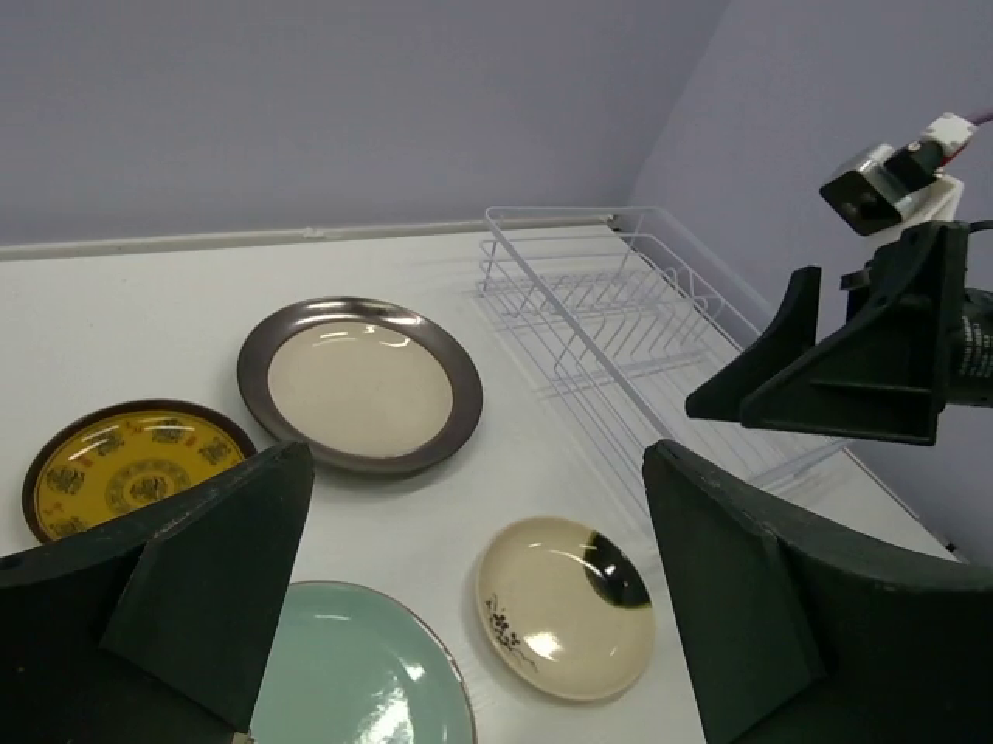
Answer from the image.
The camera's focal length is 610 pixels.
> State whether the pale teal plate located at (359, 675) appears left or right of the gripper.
left
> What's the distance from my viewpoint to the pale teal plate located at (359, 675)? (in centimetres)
39.9 cm
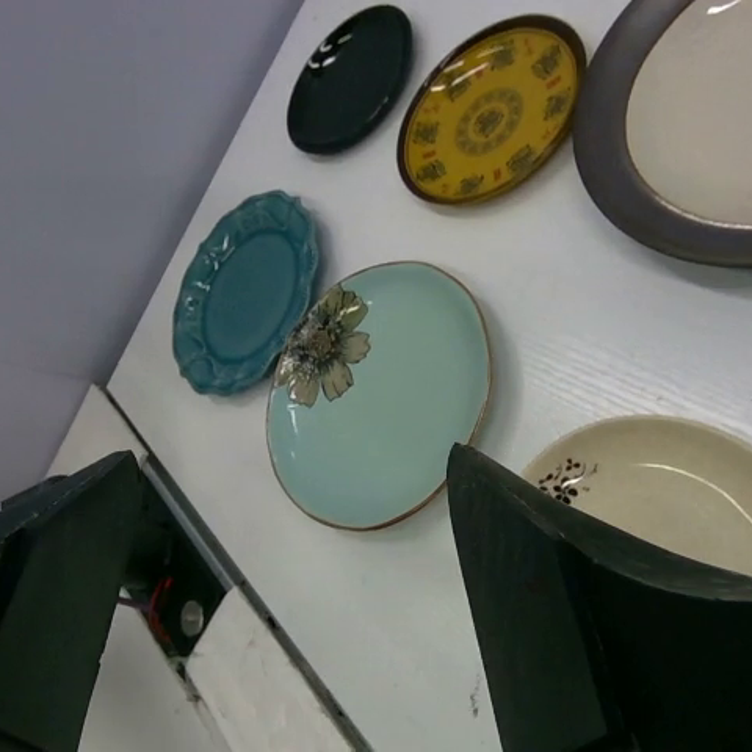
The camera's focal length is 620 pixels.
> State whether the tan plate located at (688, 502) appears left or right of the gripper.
right
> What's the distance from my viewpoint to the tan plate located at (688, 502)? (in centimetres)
30.3 cm
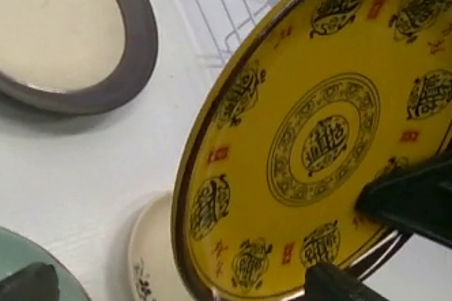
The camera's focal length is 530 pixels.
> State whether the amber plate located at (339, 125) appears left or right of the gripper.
right
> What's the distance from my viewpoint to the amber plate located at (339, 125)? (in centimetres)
20.2 cm
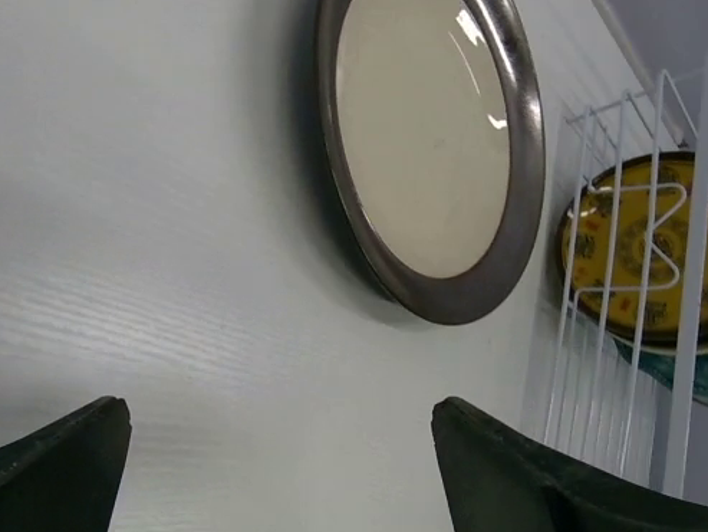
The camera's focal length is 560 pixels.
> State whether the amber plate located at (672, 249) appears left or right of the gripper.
right
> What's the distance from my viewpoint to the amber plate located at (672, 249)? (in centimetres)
42.8 cm
